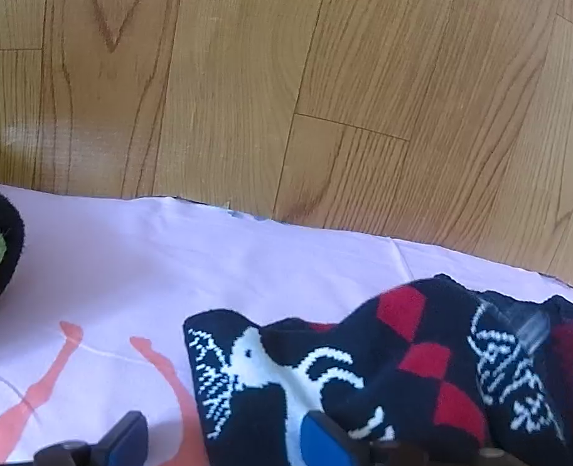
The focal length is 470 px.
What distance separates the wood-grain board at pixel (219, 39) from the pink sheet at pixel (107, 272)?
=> Roughly 16.8 centimetres
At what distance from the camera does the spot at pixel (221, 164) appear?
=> Roughly 33.2 centimetres
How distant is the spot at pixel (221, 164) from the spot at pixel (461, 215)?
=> Roughly 19.8 centimetres
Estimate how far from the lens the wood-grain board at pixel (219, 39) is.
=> Roughly 29.1 centimetres
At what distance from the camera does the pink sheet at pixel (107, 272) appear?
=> Roughly 23.3 centimetres
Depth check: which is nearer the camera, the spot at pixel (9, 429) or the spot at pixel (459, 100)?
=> The spot at pixel (9, 429)
